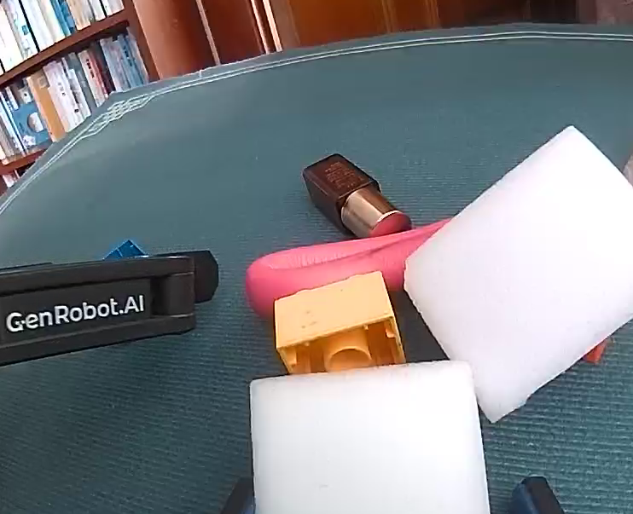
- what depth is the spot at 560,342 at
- Around 101 mm.
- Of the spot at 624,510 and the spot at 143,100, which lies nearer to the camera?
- The spot at 624,510.
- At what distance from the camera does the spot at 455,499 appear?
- Around 90 mm.
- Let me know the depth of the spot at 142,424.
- Around 166 mm.
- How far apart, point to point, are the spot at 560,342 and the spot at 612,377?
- Around 43 mm.
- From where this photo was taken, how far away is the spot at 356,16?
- Around 559 mm.
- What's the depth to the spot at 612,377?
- Around 127 mm.
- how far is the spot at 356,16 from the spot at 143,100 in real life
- Around 250 mm.
